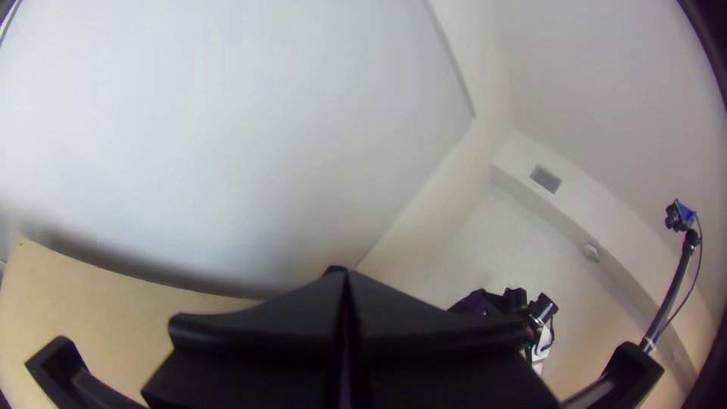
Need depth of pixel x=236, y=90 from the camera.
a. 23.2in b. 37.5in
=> a
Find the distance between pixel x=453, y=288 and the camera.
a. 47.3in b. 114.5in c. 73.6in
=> c
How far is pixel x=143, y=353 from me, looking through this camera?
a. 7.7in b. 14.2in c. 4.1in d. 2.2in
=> b
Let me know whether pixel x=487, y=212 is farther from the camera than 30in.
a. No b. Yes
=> b
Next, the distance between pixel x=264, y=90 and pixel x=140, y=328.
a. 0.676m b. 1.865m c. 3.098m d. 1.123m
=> a
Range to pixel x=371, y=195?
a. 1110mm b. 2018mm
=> a
